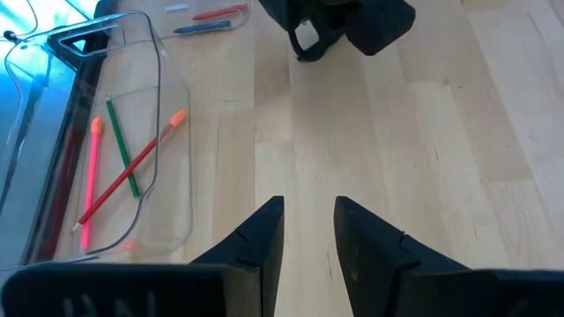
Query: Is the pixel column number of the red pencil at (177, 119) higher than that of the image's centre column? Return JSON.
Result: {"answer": "no"}
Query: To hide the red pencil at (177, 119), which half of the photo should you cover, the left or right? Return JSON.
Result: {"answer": "left"}
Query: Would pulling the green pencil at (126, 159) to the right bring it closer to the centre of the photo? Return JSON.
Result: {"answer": "yes"}
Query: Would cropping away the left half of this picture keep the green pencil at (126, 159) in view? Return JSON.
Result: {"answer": "no"}
